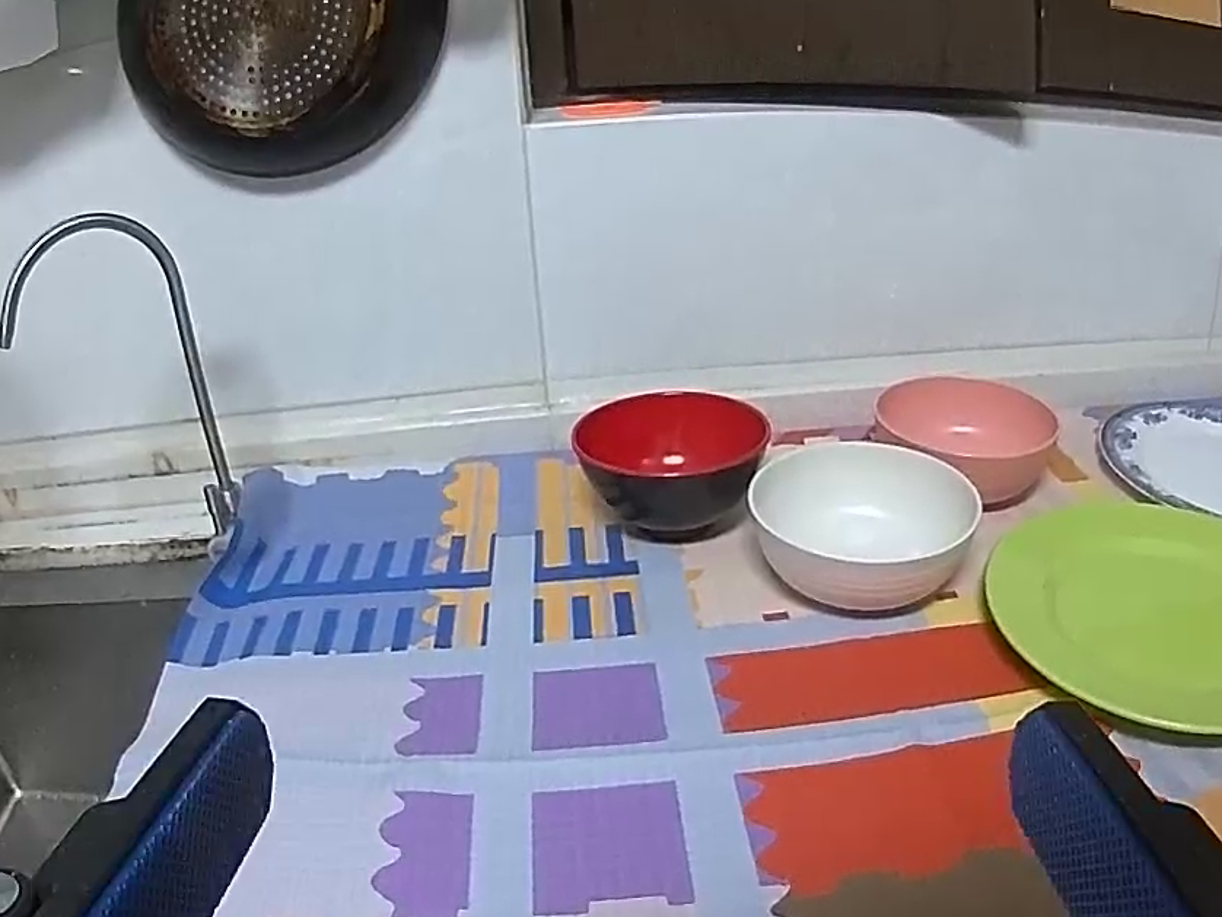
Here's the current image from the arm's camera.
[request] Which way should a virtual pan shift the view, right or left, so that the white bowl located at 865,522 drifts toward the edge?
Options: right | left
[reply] left
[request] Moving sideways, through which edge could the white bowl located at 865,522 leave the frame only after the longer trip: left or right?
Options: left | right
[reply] left
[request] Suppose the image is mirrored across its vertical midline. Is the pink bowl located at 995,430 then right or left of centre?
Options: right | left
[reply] left
